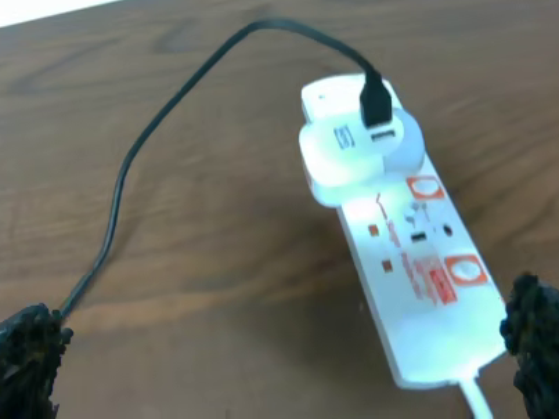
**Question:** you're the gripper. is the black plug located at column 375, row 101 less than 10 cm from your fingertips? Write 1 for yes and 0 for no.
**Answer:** 0

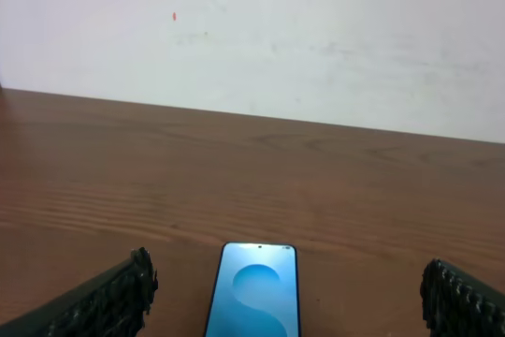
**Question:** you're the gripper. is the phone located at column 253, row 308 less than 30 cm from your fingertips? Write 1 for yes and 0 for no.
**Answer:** 1

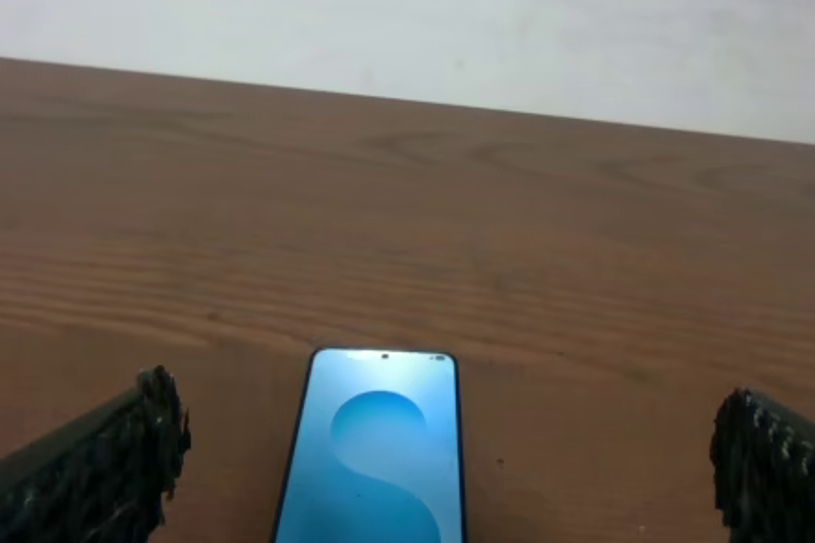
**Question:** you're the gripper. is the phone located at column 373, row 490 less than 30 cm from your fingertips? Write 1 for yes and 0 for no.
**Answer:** 1

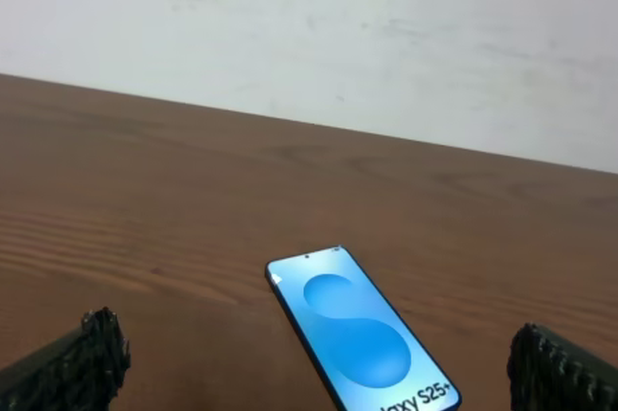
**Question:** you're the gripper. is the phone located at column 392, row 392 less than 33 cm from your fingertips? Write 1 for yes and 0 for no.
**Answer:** 1

